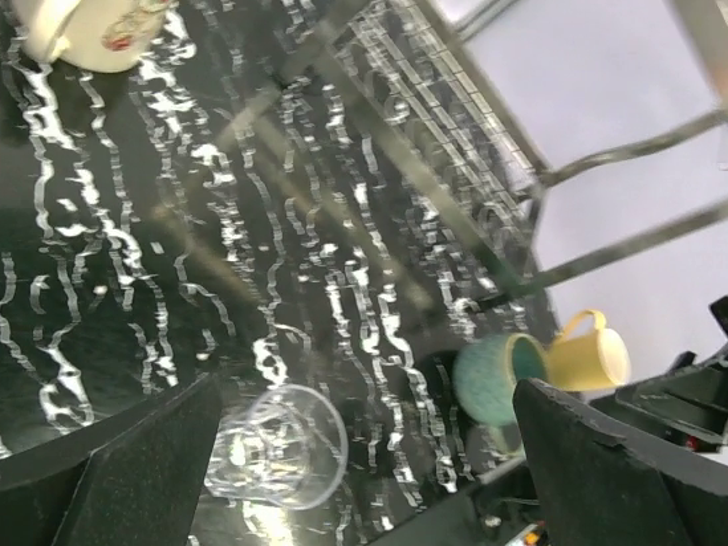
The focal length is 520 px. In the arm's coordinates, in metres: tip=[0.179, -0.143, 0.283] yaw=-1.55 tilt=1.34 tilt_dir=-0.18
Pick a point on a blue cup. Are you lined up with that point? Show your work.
Blue cup: pixel (488, 370)
Where the gripper would land if it went straight down: (91, 467)
Error right in the picture ≈ 0.364 m
Error up in the picture ≈ 0.132 m
Picture right, in the arm's axes = (cos(yaw), sin(yaw)) = (cos(-1.55), sin(-1.55)) = (0.021, -1.000)
Picture up, in the arm's axes = (-sin(yaw), cos(yaw)) = (1.000, 0.021)
Move = error right * picture right + error up * picture up = 0.364 * (0.021, -1.000) + 0.132 * (1.000, 0.021) = (0.140, -0.361) m
Target = tip + move = (0.179, -0.143) + (0.140, -0.361) = (0.319, -0.504) m
Distance to move = sqrt(0.140^2 + (-0.361)^2) = 0.387 m
Lined up (within 0.02 m)? 0.387 >= 0.02, so no
